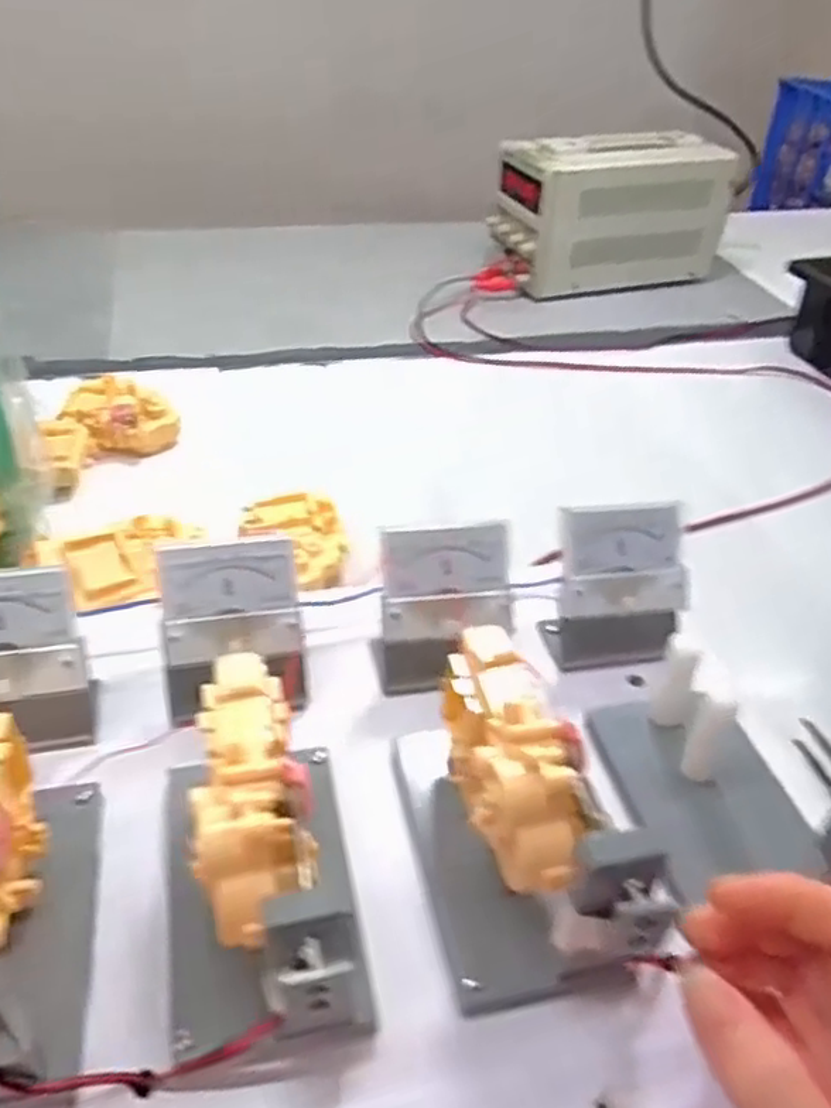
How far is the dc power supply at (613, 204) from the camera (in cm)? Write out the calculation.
Edge pixels: (488, 223), (729, 208)
Physical span ≈ 28.9 cm
Span in the image = √((729 - 488)² + (223 - 208)²) = 241 px
Focal length ≈ 850 px
Depth = focal length × physical span / span in the image = 850 × 28.9 / 241 = 101.9 cm
